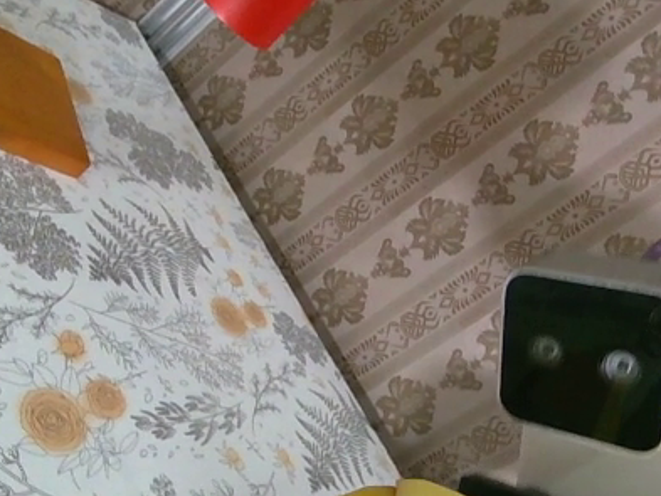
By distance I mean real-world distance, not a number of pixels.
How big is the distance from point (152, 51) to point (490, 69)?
420 millimetres

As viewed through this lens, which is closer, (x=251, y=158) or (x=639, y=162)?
(x=639, y=162)

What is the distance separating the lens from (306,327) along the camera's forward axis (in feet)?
2.206

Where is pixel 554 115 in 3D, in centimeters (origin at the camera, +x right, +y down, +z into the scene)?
(22.5, -13.4, 64.8)

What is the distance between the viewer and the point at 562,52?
0.647 m

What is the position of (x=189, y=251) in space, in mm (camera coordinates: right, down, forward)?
(-122, 3, 583)

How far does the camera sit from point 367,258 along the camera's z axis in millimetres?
725

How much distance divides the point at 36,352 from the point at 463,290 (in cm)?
42.4

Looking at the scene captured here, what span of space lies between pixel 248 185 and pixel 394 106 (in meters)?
0.200

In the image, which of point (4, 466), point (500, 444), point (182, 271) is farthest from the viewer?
point (500, 444)

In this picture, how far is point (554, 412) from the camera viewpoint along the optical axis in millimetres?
160

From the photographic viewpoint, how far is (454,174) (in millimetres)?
688

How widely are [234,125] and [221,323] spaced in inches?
12.94

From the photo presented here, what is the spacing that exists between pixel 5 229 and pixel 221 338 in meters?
0.182

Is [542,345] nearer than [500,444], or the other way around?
[542,345]

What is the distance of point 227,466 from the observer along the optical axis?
0.453m

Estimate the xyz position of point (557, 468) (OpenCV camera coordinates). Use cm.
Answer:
(6.3, 6.1, 17.4)

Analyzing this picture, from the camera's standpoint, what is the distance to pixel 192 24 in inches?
32.34

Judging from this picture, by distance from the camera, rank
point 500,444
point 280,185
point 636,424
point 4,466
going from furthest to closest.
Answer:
point 280,185
point 500,444
point 4,466
point 636,424

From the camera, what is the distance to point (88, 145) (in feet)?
1.840

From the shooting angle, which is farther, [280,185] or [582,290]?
[280,185]

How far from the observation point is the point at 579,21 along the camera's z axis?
0.642 meters

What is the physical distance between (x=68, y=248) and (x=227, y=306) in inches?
6.12
